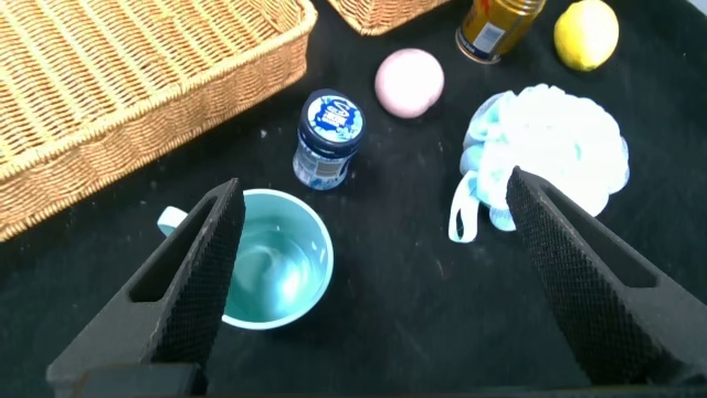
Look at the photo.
Need the camera-distance difference: pixel <460, 96> minus pixel <379, 314>. I need it in centimeters. -> 11.0 cm
Would you say the mug seen at <271, 260> or pixel <435, 154> is farther from the camera? -> pixel <435, 154>
How far away does pixel <95, 305> sit from the point where this was shot in centimeters? -> 25.0 cm
Tell me the distance from the viewpoint to pixel <525, 223>. I need it in centimeters. -> 11.3 cm
Between pixel <371, 138> and pixel <217, 67>, which is nearer the lens? -> pixel <217, 67>
how far pixel <525, 223> from the mug seen at <271, 260>
I need it in centimeters. -> 21.0 cm
